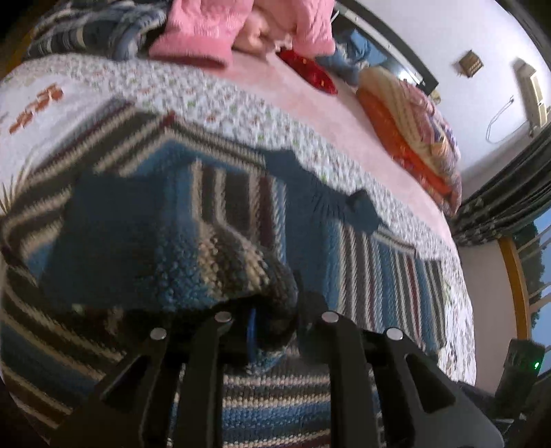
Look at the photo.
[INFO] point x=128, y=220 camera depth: 11.0 cm
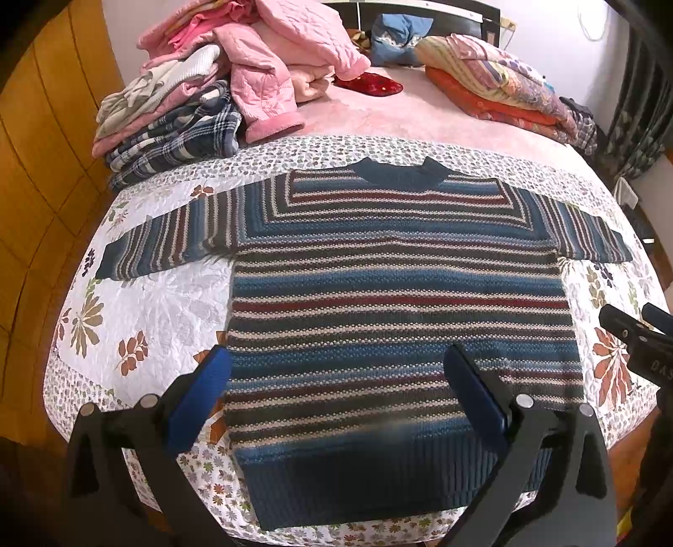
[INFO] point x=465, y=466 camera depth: 20.3 cm
